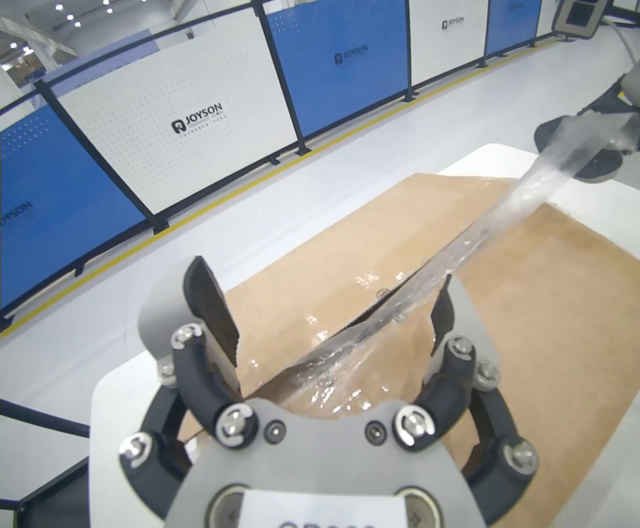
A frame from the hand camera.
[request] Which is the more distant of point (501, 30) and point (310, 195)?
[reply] Point (501, 30).
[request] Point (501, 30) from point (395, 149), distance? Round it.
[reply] ~2.7m.
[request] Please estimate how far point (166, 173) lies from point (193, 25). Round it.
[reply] ~1.0m.
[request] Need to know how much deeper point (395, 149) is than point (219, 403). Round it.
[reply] ~1.9m.
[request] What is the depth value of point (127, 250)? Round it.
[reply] ~1.9m.
